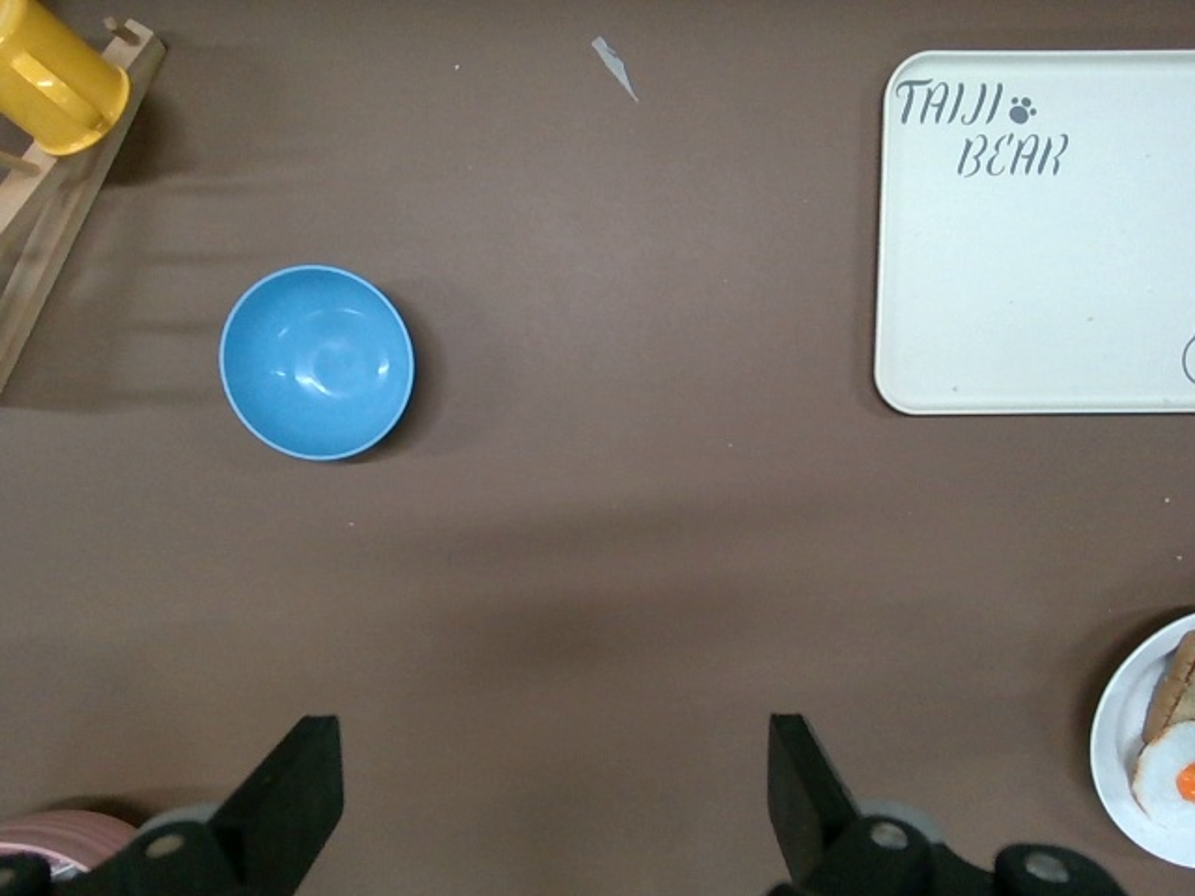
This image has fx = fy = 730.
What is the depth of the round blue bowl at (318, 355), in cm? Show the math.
Real size ≈ 13.7 cm
Edges: (317, 266), (317, 460)
Size in pixels = 460 - 266 = 194 px
Distance from the camera = focal length × real size / size in pixels = 730 × 13.7 / 194 = 51.6 cm
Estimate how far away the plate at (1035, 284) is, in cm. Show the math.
Real size ≈ 26.3 cm
Edges: (1034, 51), (1034, 411)
Size in pixels = 411 - 51 = 360 px
Distance from the camera = focal length × real size / size in pixels = 730 × 26.3 / 360 = 53.3 cm
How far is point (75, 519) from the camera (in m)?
0.557
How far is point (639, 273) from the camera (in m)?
0.541
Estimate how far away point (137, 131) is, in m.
0.519
